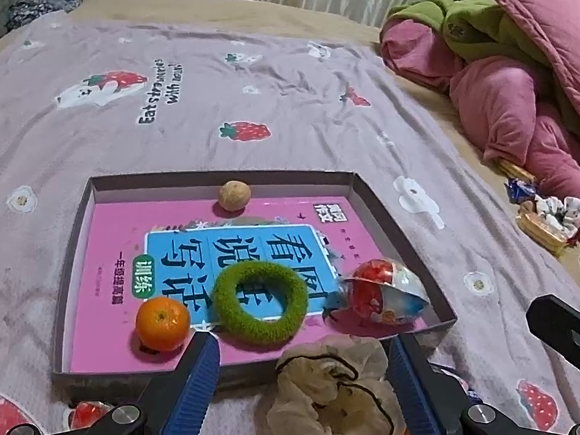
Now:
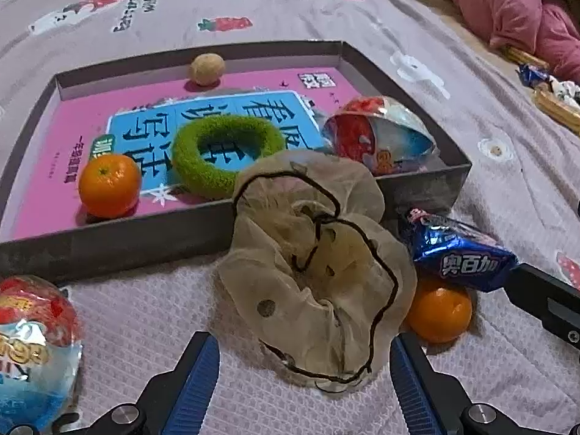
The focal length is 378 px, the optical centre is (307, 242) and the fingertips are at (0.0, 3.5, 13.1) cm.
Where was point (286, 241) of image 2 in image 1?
[315, 394]
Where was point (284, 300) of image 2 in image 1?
out of view
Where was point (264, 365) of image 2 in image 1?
out of view
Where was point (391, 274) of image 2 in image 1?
[389, 419]
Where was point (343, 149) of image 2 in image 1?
[356, 306]
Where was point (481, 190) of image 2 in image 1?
[462, 333]
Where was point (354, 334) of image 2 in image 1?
out of view
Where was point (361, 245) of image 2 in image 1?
[370, 400]
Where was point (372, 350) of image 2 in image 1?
out of view
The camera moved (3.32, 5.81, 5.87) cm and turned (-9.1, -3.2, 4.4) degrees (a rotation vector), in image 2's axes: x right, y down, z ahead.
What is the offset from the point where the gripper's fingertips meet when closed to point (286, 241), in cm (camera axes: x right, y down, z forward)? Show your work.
Match in image 1: (315, 394)
Lens distortion: too large to triangulate
Estimated depth ≈ 16.7 cm
Right of the camera = (x − centre x) × depth / focal length = (286 − 307) × 16.7 / 378 = -0.9 cm
Down from the camera = (y − centre y) × depth / focal length = (241 − 242) × 16.7 / 378 = 0.0 cm
From the fingertips = (right, down, depth) − fingertips = (-0.9, 0.0, 16.7) − (0.0, 3.5, 13.1) = (-0.9, -3.5, 3.6) cm
Between the fingers? no
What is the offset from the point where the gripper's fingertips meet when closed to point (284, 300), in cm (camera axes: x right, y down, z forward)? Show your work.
Match in image 1: out of view, so can't triangulate
Estimated depth ≈ 15.7 cm
Right of the camera = (x − centre x) × depth / focal length = (284 − 307) × 15.7 / 378 = -1.0 cm
Down from the camera = (y − centre y) × depth / focal length = (300 − 242) × 15.7 / 378 = 2.4 cm
From the fingertips = (right, down, depth) − fingertips = (-1.0, 2.4, 15.7) − (0.0, 3.5, 13.1) = (-1.0, -1.1, 2.6) cm
Between the fingers? no
